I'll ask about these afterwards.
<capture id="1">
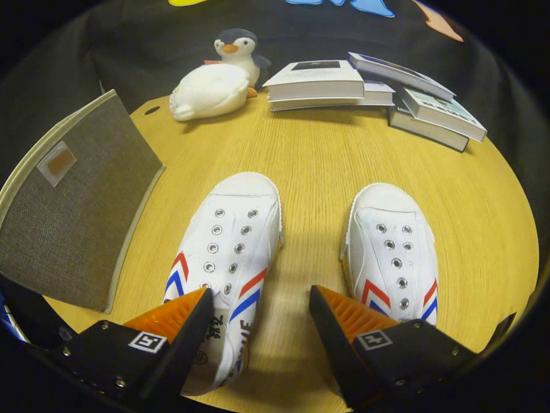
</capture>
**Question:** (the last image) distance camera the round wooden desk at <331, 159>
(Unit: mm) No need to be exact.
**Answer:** Looks like 261 mm.

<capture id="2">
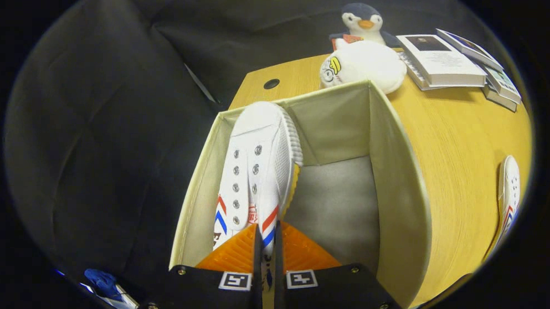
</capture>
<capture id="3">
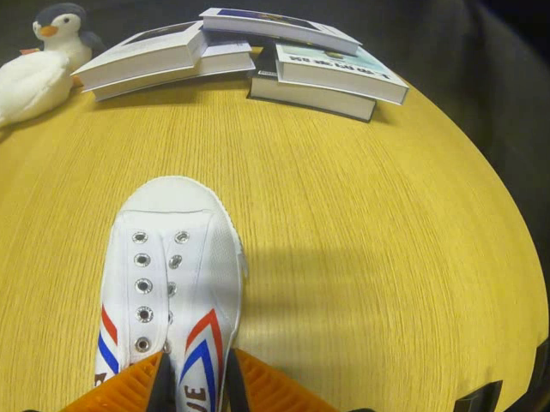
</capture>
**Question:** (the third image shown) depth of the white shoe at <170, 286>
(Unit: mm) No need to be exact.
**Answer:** Looks like 132 mm.

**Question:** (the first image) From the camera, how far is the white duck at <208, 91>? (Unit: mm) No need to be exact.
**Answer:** 306 mm, roughly.

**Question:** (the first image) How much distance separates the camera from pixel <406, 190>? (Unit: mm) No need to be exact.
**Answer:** Roughly 216 mm from the viewpoint.

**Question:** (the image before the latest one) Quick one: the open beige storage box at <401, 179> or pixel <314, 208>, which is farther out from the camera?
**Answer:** Pixel <314, 208> sits farther back.

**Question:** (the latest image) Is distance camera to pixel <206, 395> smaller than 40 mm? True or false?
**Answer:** False

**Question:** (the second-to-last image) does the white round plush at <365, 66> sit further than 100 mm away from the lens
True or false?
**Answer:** True

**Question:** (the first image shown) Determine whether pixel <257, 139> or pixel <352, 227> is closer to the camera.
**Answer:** Looks like pixel <352, 227>.

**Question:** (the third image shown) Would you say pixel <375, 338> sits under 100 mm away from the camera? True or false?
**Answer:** False

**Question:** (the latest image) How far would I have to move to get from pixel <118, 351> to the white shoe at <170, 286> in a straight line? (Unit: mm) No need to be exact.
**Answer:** approx 48 mm

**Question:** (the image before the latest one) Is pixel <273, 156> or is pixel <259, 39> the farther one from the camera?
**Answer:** The farther one is pixel <259, 39>.

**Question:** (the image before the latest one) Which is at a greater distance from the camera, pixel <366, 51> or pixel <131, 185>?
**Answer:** My answer is pixel <131, 185>.

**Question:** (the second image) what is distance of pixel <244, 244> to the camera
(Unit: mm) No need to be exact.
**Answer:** 103 mm, roughly.

